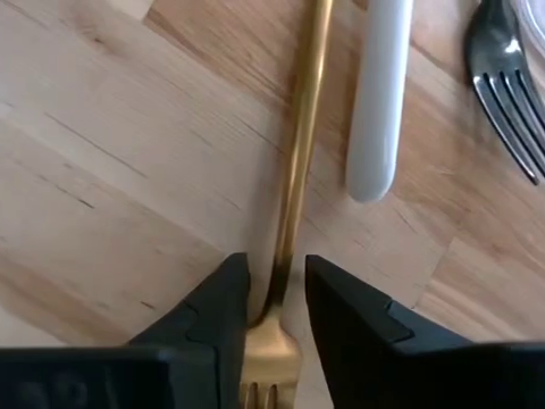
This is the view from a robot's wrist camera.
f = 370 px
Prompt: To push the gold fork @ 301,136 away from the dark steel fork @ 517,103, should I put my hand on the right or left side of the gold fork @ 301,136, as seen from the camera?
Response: right

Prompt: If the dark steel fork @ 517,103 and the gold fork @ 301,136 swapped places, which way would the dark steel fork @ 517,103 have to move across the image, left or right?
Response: left

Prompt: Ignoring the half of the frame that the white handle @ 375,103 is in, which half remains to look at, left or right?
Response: left

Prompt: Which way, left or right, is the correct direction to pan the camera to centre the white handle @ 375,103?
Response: right

